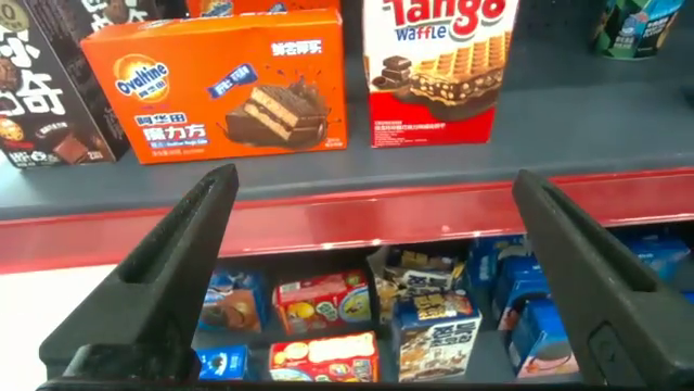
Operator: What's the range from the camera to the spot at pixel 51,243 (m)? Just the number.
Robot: 0.271
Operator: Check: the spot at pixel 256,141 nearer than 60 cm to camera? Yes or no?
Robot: Yes.
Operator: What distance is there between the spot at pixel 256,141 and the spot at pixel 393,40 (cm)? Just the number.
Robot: 13.0
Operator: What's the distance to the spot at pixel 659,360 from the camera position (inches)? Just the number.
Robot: 2.6
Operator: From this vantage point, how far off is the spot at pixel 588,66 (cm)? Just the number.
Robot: 40.2
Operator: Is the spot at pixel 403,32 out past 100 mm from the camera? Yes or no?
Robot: Yes.
